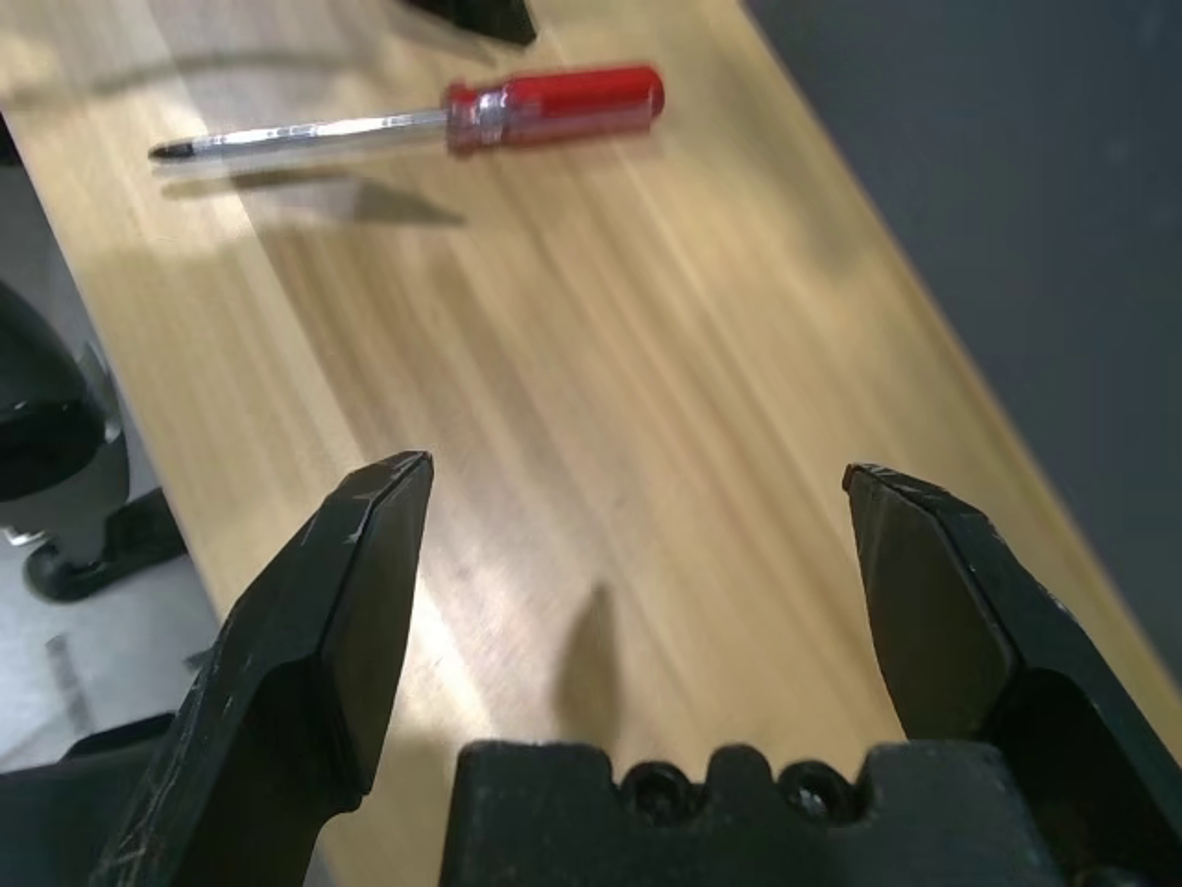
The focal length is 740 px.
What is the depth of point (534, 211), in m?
0.27
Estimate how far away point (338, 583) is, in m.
0.09
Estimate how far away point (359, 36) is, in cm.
27.6
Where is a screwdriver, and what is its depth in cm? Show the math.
Position in the image: (547, 106)
Edge pixels: (152, 160), (663, 91)
Size in pixels = √((663 - 152)² + (160 - 91)²) = 516 px
Actual size ≈ 18.5 cm
Distance from the camera = focal length × actual size / size in pixels = 740 × 18.5 / 516 = 26.5 cm
